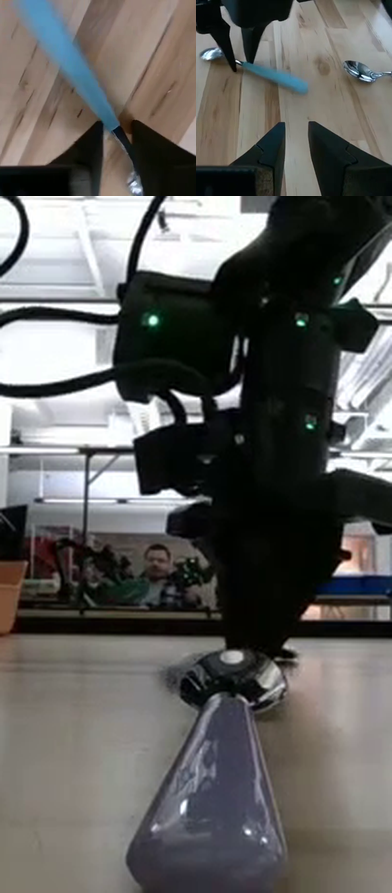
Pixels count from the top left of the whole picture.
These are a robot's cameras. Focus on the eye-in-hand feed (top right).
Q: Would the gripper still be short of the blue handle at column 276, row 78 after advancing 6 cm in the direction it points? (Y/N)
A: Y
Q: Tell me whether the blue handle at column 276, row 78 sits left of the fingers. (Y/N)
A: Y
